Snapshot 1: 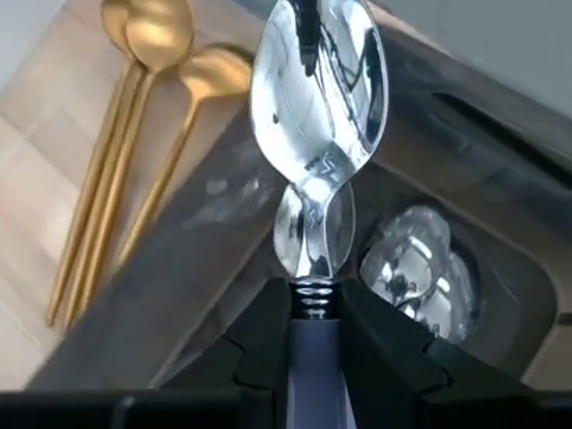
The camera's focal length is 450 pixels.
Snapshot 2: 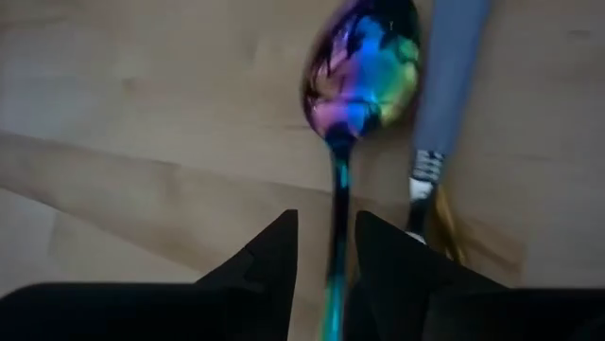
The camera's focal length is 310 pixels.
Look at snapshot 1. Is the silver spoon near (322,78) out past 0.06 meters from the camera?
yes
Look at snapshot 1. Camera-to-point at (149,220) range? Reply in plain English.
Along the camera's viewing axis, the point at (149,220) is 0.222 meters out.
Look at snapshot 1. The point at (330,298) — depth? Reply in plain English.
The point at (330,298) lies at roughly 0.101 meters from the camera.
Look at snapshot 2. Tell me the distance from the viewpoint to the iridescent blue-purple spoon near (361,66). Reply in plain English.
The iridescent blue-purple spoon near (361,66) has a depth from the camera of 0.105 meters.
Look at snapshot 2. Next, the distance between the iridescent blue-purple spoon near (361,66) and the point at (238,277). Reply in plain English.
As the crow flies, the iridescent blue-purple spoon near (361,66) to the point at (238,277) is 0.080 meters.
